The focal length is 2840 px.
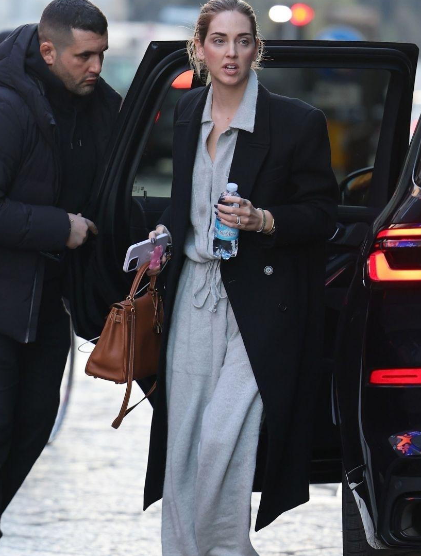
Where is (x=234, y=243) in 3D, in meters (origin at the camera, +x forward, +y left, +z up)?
(7.93, -0.07, 0.10)

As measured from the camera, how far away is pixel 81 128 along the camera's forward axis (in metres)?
9.29

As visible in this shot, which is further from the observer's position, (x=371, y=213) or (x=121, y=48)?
(x=121, y=48)

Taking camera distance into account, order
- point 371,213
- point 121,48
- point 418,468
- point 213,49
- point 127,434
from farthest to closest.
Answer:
point 121,48
point 127,434
point 371,213
point 213,49
point 418,468

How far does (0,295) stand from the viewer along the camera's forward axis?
8.88 m

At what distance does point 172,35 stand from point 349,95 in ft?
110

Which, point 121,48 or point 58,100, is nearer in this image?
point 58,100

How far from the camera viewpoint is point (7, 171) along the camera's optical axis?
8.71m

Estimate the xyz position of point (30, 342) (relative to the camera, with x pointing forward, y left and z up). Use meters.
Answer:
(9.11, 0.58, -0.21)

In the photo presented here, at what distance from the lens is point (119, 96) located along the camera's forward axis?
9.49 m

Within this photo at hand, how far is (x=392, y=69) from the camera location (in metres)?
9.13

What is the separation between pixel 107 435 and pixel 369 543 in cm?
858

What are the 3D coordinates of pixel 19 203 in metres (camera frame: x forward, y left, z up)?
(8.66, 0.58, 0.23)

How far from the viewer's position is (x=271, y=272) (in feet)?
26.9

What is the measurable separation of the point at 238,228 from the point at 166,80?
57.6 inches

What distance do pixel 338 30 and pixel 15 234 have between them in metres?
22.1

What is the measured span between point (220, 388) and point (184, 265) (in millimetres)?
389

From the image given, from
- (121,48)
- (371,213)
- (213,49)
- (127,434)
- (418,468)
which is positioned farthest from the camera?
(121,48)

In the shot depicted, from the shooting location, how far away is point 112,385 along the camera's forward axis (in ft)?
61.9

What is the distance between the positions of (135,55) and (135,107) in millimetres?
50351

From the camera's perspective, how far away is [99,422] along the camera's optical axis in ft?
53.3

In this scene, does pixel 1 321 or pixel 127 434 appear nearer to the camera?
pixel 1 321

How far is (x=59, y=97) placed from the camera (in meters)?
9.09
